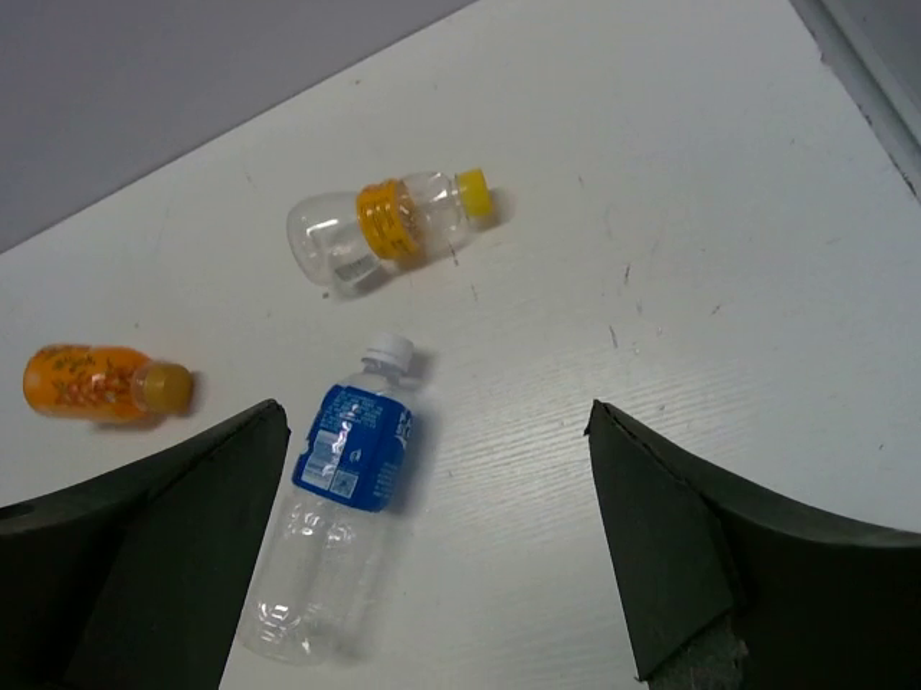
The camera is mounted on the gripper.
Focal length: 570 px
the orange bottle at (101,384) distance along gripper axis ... 17.2 cm
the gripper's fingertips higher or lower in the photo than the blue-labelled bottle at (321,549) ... higher
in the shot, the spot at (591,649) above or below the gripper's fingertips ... below
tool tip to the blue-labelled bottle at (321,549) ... 29.0 cm
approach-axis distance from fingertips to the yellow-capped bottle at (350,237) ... 24.4 cm
